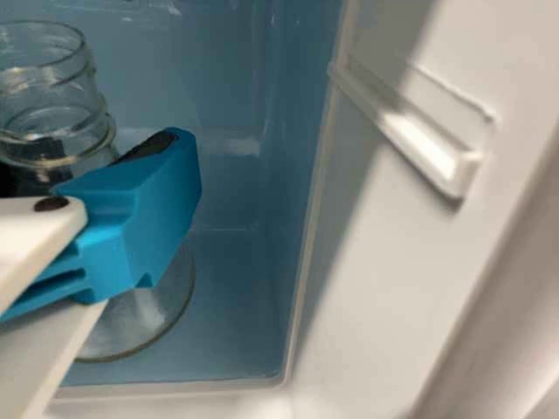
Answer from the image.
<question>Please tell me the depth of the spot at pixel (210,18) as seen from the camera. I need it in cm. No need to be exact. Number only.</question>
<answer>22</answer>
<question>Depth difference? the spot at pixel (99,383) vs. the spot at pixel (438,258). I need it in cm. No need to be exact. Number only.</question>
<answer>13</answer>
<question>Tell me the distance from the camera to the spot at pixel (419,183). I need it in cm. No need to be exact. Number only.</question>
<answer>7</answer>
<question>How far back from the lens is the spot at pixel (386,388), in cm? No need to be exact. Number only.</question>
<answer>9</answer>
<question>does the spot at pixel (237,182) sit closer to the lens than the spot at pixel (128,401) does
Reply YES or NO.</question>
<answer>NO.</answer>
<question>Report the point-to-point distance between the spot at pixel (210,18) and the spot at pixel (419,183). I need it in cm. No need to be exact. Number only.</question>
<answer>19</answer>
